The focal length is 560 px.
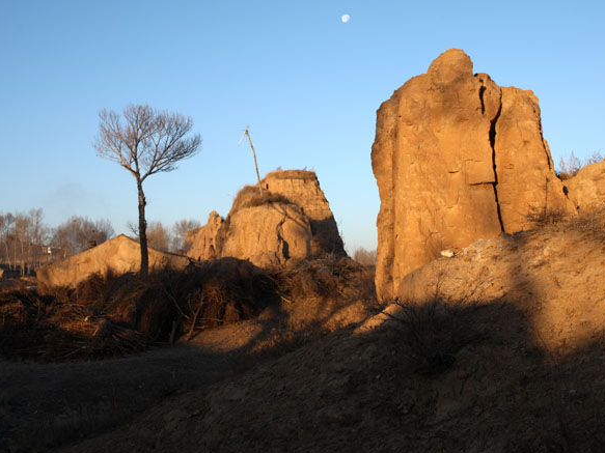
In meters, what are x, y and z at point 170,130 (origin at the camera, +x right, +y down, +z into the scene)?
(-4.75, -3.51, 20.58)

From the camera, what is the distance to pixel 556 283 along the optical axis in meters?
4.91

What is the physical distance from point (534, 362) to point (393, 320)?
65.0 inches

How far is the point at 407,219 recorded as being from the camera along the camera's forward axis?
8945mm

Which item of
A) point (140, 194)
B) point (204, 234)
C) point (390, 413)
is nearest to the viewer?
point (390, 413)

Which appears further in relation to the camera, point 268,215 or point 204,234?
point 204,234

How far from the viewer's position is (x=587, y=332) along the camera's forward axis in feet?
13.6

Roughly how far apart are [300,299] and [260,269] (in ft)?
5.39

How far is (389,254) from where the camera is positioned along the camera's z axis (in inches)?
380

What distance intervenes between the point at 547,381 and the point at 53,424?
211 inches

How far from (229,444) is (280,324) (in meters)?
8.69

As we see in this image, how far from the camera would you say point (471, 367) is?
434cm

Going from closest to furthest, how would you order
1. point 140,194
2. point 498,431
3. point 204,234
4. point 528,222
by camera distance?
point 498,431 → point 528,222 → point 140,194 → point 204,234

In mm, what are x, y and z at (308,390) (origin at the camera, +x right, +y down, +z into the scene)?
(63, 1489, 5146)

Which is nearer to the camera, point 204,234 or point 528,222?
point 528,222

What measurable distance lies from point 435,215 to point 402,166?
3.25 ft

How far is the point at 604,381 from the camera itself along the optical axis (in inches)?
139

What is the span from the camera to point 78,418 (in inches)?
259

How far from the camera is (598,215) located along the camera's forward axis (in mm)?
6182

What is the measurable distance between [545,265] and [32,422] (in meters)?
6.15

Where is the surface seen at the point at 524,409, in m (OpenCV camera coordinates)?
(1.47, 1.21, 3.63)

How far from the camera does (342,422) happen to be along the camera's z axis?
14.7 feet

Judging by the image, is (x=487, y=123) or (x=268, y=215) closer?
(x=487, y=123)
